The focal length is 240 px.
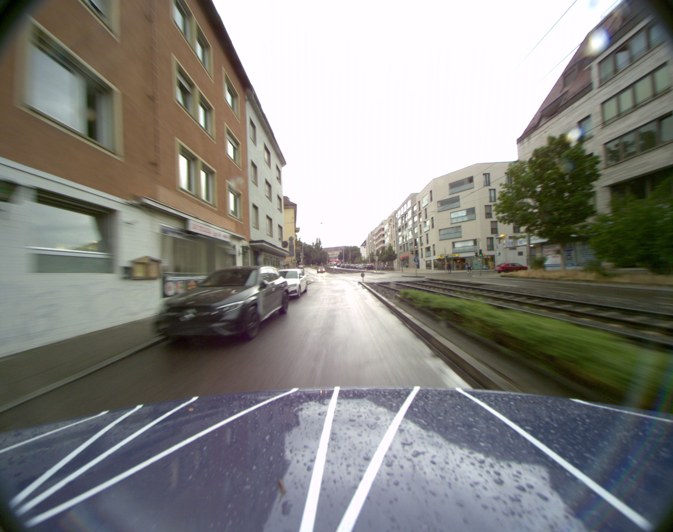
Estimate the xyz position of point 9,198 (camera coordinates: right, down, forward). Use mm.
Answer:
(-5355, -1136, 3858)

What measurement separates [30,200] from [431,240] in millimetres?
53590

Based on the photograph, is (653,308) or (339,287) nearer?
(653,308)

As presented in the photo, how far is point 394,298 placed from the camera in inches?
420

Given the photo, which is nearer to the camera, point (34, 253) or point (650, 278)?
point (34, 253)

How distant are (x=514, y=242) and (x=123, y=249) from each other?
107 ft

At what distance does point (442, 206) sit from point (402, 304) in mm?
44985

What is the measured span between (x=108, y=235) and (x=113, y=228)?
0.72 ft

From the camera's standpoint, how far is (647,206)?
12.1 meters

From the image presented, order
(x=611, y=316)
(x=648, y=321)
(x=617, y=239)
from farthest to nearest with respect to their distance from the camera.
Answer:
1. (x=617, y=239)
2. (x=611, y=316)
3. (x=648, y=321)

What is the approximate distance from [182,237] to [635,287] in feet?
70.6

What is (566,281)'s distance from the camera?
15816 mm

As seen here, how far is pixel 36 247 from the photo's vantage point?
5040 millimetres

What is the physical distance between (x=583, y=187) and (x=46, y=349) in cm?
2560

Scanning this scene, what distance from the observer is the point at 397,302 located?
8.93 meters

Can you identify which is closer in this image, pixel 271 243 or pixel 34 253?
pixel 34 253

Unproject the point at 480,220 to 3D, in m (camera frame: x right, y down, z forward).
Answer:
(25.26, -8.45, 41.68)

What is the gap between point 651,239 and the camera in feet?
41.3

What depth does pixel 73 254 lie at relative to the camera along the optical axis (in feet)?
18.1

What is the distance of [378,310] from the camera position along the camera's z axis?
8.58 metres

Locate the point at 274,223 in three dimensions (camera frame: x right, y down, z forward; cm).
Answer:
(-591, -423, 2213)

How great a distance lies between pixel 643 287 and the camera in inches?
466

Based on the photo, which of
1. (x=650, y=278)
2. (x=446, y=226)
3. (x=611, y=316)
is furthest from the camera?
(x=446, y=226)
